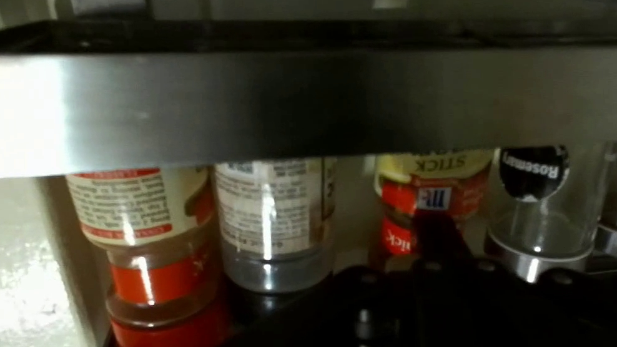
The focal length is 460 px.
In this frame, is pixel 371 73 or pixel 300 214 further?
pixel 300 214

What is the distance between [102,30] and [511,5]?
15.0 cm

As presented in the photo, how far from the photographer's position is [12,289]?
0.186 meters

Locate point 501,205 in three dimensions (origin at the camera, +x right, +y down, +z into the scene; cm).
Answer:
(8.0, 1.3, 18.3)

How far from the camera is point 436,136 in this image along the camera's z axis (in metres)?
0.108

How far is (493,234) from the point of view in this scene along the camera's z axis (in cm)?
19.0

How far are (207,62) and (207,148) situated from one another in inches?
0.73

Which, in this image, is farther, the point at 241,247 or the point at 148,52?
the point at 241,247

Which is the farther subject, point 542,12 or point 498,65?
point 542,12

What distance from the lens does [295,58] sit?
0.322 ft

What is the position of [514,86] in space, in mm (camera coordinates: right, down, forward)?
(49, -21, 106)

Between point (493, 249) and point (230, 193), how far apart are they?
0.375ft

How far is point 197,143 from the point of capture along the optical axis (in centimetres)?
10.3

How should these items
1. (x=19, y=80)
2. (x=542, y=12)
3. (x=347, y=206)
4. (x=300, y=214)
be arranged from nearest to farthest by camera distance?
(x=19, y=80) < (x=300, y=214) < (x=542, y=12) < (x=347, y=206)

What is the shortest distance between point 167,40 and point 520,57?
0.118 metres

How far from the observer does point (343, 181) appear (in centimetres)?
20.5

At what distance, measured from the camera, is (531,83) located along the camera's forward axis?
0.106 metres

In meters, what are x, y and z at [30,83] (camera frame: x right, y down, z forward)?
(-0.053, -0.017, 0.094)

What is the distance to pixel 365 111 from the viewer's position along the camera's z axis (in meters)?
0.104

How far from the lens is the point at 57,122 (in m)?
0.097

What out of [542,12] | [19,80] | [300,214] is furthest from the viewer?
[542,12]

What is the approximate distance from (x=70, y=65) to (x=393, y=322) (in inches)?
3.77

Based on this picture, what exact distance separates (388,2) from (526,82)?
0.079 meters
